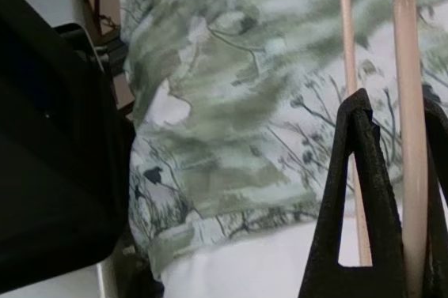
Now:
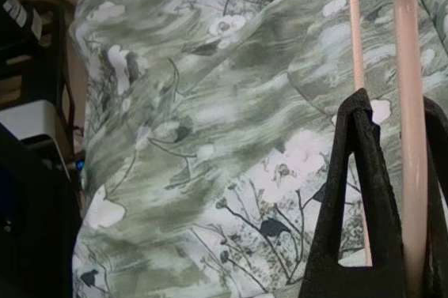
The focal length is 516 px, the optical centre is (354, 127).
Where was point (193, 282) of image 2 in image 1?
[272, 182]
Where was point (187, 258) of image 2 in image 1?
[263, 158]
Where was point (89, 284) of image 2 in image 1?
[155, 181]
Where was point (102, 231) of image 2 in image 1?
[168, 128]
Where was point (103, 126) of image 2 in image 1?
[147, 15]
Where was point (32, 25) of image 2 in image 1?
out of view
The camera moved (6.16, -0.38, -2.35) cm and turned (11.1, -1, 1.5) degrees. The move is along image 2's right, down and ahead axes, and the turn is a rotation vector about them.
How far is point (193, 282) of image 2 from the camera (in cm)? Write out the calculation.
Same point in image 1: (272, 182)
Lens distortion: small
Corrected for the turn = (272, 182) rotated by (-11.1, 1, -1.5) degrees = (281, 288)
Disparity in x = 281 − 193 = 88 px
Pixels from centre = 281 − 354 = -73 px
Depth = (focal length × move right − pixels from centre × move ahead) ÷ disparity = (516 × 6.16 − (-73) × (-2.35)) ÷ 88 = (3178.56 − 171.55) ÷ 88 = 3007.01 ÷ 88 = 34.2 cm
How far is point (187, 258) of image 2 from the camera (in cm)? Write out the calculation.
Same point in image 1: (263, 158)
Lens distortion: small
Corrected for the turn = (263, 158) rotated by (-11.1, 1, -1.5) degrees = (272, 263)
Disparity in x = 272 − 187 = 85 px
Pixels from centre = 272 − 354 = -82 px
Depth = (focal length × move right − pixels from centre × move ahead) ÷ disparity = (516 × 6.16 − (-82) × (-2.35)) ÷ 85 = (3178.56 − 192.7) ÷ 85 = 2985.86 ÷ 85 = 35.1 cm
